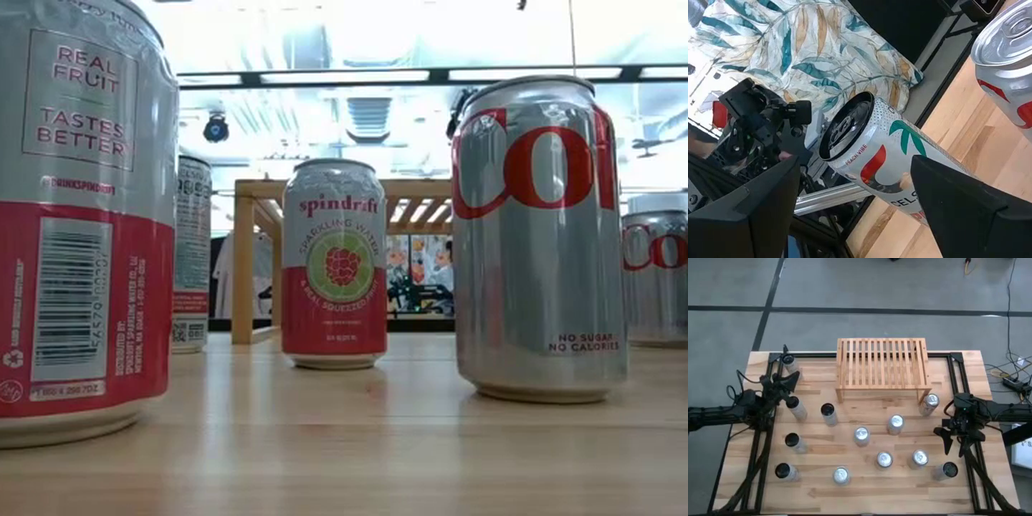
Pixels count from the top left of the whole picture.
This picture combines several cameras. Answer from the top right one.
Find the depth of the can at (886, 157). In m, please. Answer: 0.137 meters
Say the depth of the surface at (982, 140). In m, please. Answer: 0.257 meters
At what distance from the camera does the surface at (891, 139) appear, in m? Answer: 0.138 meters
What's the camera's distance to the surface at (997, 76), in m? Answer: 0.124 meters
Estimate the distance from the camera to the surface at (749, 44). In m, please. Answer: 1.023 meters
distance from camera to the surface at (869, 12), in m? Answer: 2.372 meters
distance from camera to the surface at (974, 74), in m? Answer: 0.330 meters
